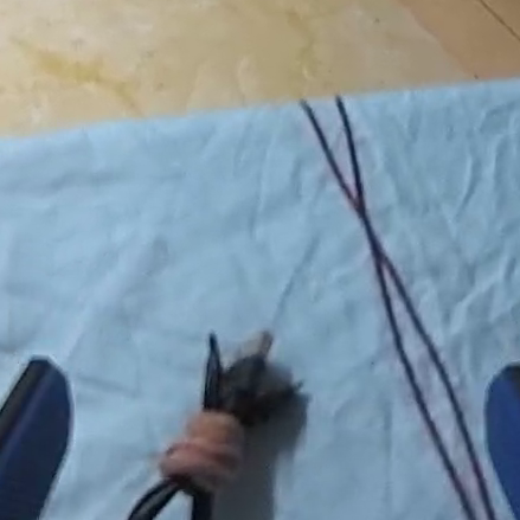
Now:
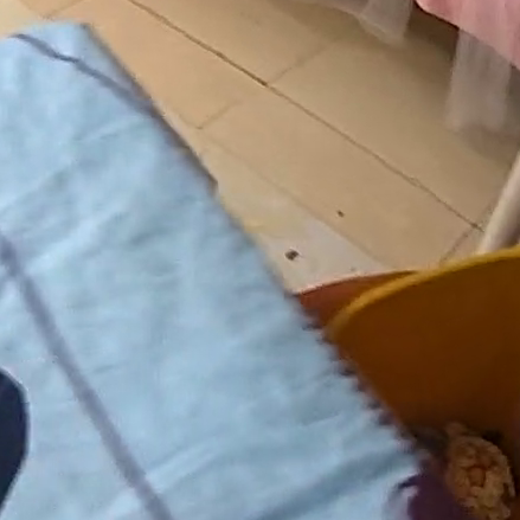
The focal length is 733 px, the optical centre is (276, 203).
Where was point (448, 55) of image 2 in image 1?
out of view
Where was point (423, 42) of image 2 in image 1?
out of view
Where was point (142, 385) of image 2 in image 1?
out of view
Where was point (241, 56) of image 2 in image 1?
out of view
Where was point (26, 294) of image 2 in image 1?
out of view
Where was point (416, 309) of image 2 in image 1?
out of view
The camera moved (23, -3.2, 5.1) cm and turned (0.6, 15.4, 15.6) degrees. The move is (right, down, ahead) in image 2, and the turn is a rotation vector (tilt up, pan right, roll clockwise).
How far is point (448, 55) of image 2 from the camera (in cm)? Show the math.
Match in image 1: out of view, so can't triangulate
Estimated depth ≈ 157.5 cm
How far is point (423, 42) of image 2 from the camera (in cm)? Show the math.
Match in image 1: out of view, so can't triangulate
Estimated depth ≈ 159.1 cm
